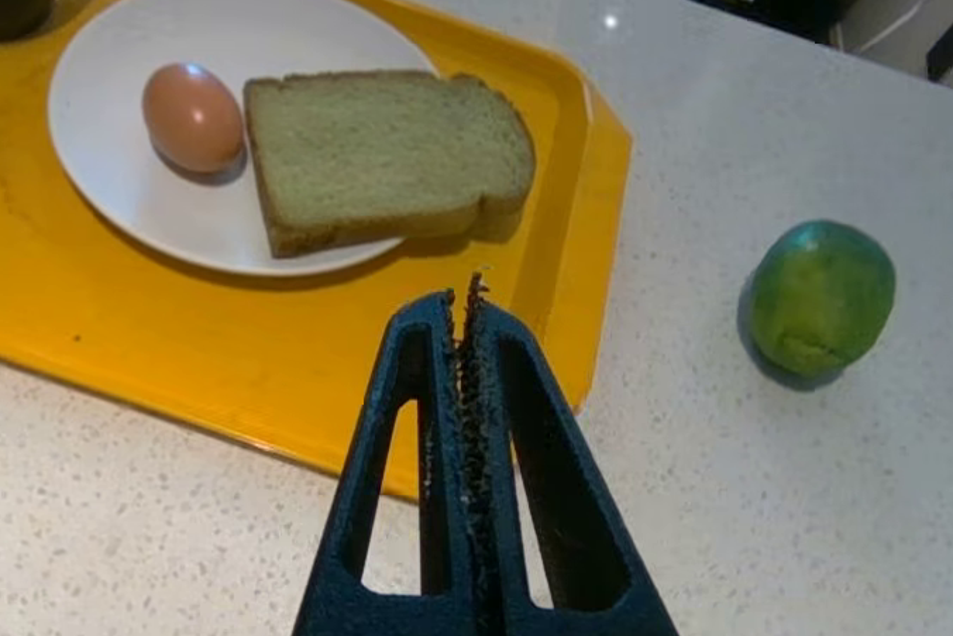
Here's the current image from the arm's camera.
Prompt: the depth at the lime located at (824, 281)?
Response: Looks like 41.5 cm.

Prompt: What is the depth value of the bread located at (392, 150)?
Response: 42.9 cm from the camera.

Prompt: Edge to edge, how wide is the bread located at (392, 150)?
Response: Maybe 13.4 cm.

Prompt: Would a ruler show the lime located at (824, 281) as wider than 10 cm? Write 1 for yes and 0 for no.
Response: 0

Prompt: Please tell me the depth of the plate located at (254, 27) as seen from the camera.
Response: Approximately 48.8 cm.

